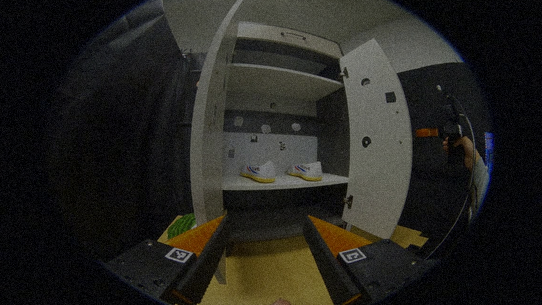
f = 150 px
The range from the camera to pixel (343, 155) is 58.1 centimetres.
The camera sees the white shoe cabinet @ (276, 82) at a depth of 60.9 centimetres.
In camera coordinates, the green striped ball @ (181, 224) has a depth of 43.7 centimetres.
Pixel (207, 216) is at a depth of 16.8 centimetres.
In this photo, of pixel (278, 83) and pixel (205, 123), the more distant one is pixel (278, 83).
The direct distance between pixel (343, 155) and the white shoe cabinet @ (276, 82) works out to 46.2 centimetres.
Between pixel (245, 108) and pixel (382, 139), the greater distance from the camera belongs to pixel (245, 108).
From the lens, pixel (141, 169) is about 53.5 centimetres away.
